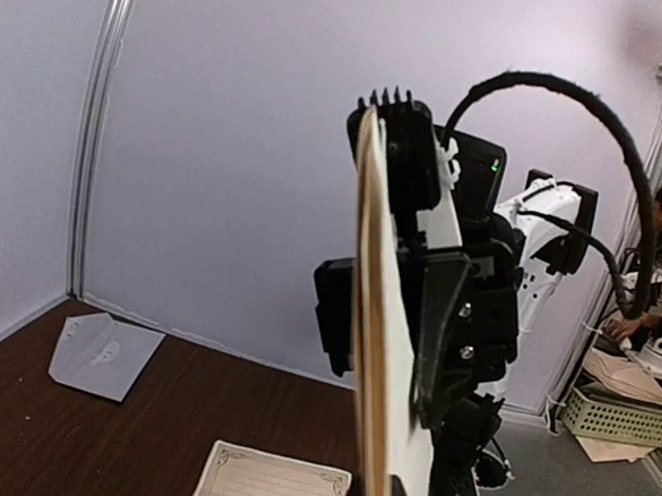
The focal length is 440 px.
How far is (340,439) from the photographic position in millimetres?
623

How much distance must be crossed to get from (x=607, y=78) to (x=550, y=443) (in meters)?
0.67

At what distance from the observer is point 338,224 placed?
2.463ft

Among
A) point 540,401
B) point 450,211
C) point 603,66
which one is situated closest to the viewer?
point 450,211

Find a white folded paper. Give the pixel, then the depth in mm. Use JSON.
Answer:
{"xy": [103, 354], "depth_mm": 658}

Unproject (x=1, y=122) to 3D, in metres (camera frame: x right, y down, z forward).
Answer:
(-0.504, -0.193, 0.536)

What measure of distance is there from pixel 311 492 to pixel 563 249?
1.438ft

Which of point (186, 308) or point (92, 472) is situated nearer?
point (92, 472)

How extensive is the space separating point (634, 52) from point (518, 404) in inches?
28.15

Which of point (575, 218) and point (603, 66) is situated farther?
point (603, 66)

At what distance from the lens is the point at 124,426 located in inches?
20.68

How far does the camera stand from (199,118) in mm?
744

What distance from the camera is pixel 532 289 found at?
0.52 metres

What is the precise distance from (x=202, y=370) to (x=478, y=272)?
1.985 feet

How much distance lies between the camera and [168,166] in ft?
2.53

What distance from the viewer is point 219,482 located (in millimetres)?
484

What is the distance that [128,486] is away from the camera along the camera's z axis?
43.4 centimetres

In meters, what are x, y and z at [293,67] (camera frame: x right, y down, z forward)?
(-0.067, -0.301, 0.705)
